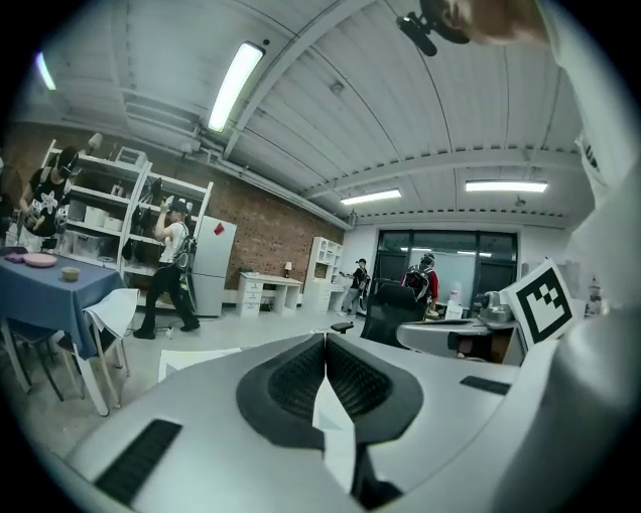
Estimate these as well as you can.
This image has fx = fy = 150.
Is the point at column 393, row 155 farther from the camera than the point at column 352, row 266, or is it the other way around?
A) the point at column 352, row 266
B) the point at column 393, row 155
A

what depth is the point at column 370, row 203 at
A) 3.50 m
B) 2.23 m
A

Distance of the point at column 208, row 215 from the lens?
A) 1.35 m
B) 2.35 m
B

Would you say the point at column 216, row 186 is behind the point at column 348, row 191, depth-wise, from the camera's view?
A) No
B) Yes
A

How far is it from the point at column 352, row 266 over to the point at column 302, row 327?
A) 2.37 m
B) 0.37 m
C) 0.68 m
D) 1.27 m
A

